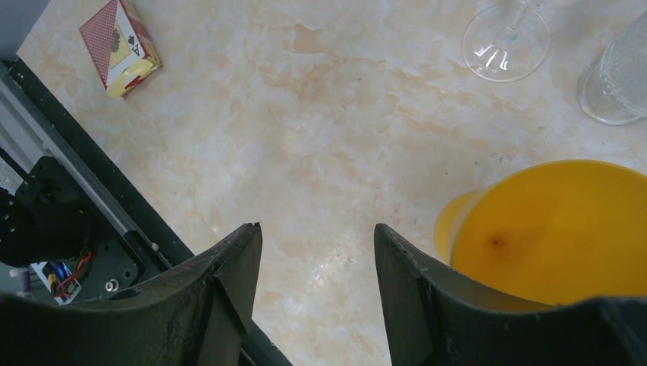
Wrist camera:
Depth to pixel x=114, y=185, please.
(A) 69.6 cm
(B) 38.5 cm
Answer: (B) 38.5 cm
Is pixel x=396, y=252 further back in the scene than pixel x=43, y=350?
(A) Yes
(B) No
Answer: (A) Yes
Pixel x=400, y=189 — depth?
(A) 29.4 cm
(B) 45.0 cm
Answer: (A) 29.4 cm
At what distance from the camera does pixel x=171, y=259 appear?
(A) 24.4 cm
(B) 36.6 cm
Answer: (B) 36.6 cm
